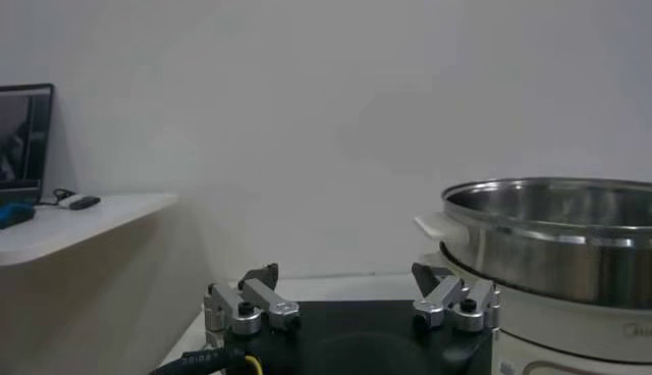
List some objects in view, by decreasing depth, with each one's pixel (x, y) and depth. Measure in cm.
black monitor: [24, 110]; 69.9 cm
blue and black object: [10, 213]; 48.4 cm
white electric cooker: [568, 260]; 29.7 cm
stainless steel pot: [582, 240]; 29.0 cm

